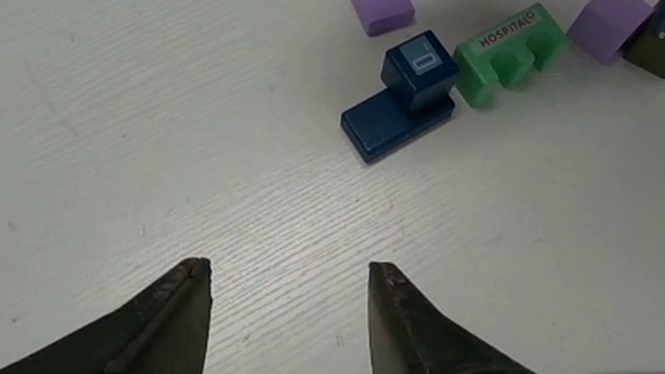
Starting from the centre of the picture, which direction leads away from the green block near column 502, row 57, left or right?
=> left
In the camera image, if the gripper moves a little to the left, is it moving toward or away from the blue cube near column 420, row 70?
=> away from
